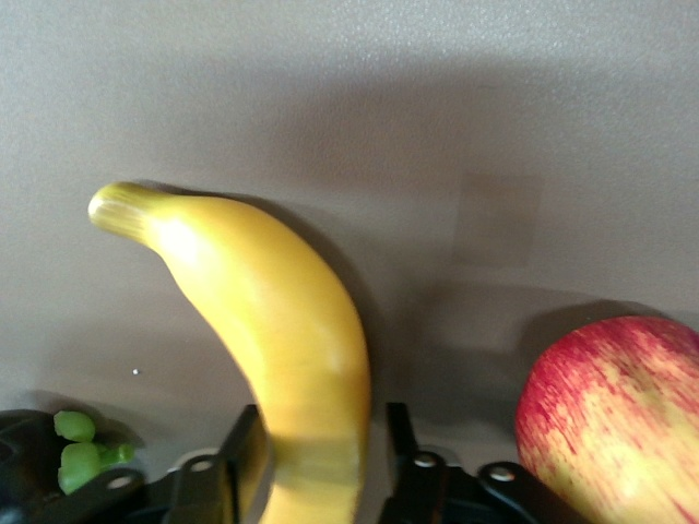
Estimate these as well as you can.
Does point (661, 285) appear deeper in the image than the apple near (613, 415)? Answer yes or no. Yes
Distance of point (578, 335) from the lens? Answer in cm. 12.3 cm
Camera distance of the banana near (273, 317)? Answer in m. 0.118 m
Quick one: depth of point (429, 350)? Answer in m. 0.148 m
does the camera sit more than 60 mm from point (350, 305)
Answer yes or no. Yes
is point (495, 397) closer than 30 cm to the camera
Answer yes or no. Yes
